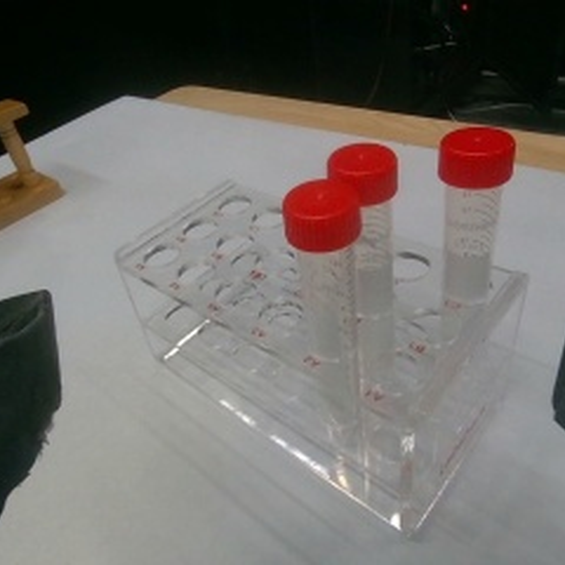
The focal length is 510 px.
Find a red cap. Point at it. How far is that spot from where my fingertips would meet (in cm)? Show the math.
Where the fingertips would meet: pixel (294, 311), depth ≈ 11.2 cm
Red cap: pixel (476, 147), depth ≈ 14.4 cm
Ahead = object depth − fingertip depth = 14.4 − 11.2 = 3.2 cm
Right of the fingertips ≈ 5.4 cm
Down from the fingertips ≈ -4.5 cm
Straight-line distance = √(ahead² + right² + down²) = √(3.2² + 5.4² + (-4.5)²) = 7.7 cm
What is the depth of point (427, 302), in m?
0.18
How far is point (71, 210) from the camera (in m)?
0.44
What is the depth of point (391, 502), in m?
0.20
